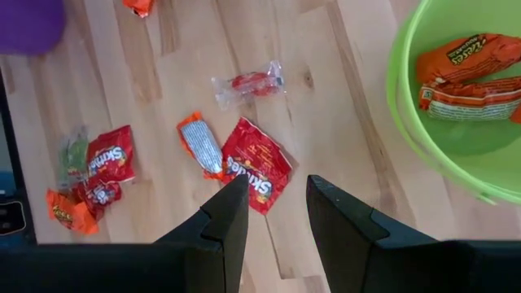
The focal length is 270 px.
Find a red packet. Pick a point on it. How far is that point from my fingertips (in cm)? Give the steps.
Where the fingertips would meet: pixel (284, 190), depth: about 10.9 cm
Red packet: pixel (111, 149), depth: about 33.3 cm
Forward = object depth - fingertip depth = 33.3 - 10.9 = 22.4 cm
Right of the fingertips: about -19.8 cm
Down from the fingertips: about -1.3 cm
Straight-line distance = sqrt(forward^2 + right^2 + down^2) = sqrt(22.4^2 + (-19.8)^2 + (-1.3)^2) = 29.9 cm
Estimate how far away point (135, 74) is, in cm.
33.5
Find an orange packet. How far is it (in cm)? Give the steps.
Position in the image: (478, 55)
Edges: (463, 38), (474, 78)
Size in the image = sqrt((474 - 463)^2 + (78 - 38)^2) = 41 px
Real size: about 3.4 cm
Distance from the camera = focal length * real size / size in the image = 270 * 3.4 / 41 = 22.4 cm
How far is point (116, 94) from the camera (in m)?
0.345
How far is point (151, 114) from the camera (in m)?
0.330
